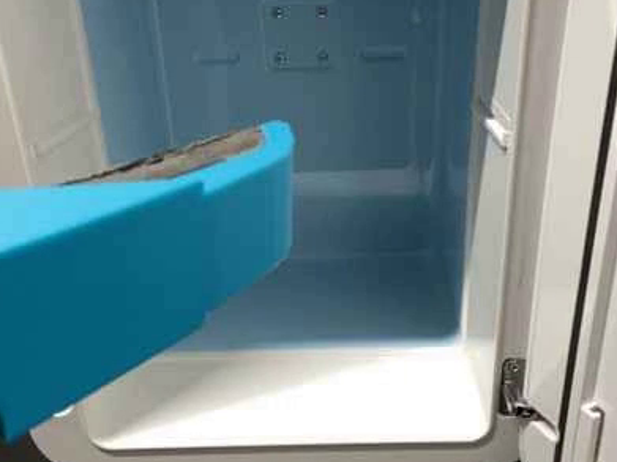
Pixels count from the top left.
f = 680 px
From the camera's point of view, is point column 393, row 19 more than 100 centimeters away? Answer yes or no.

No.

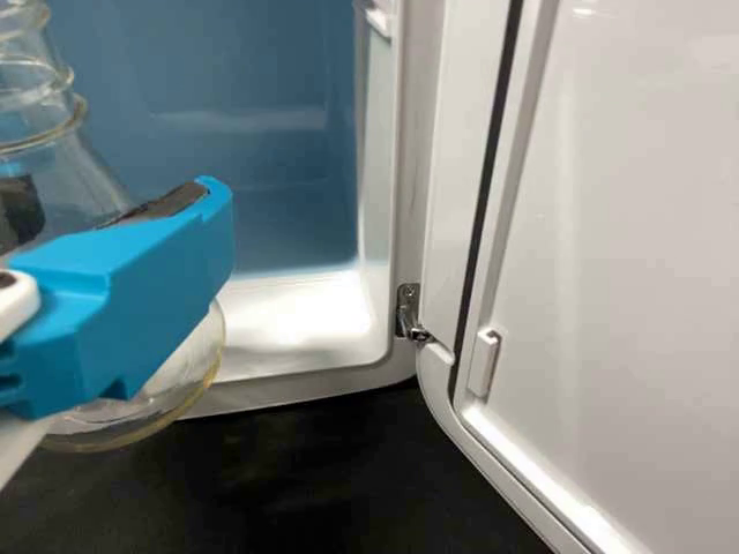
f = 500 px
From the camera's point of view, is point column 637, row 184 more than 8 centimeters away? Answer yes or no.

Yes.

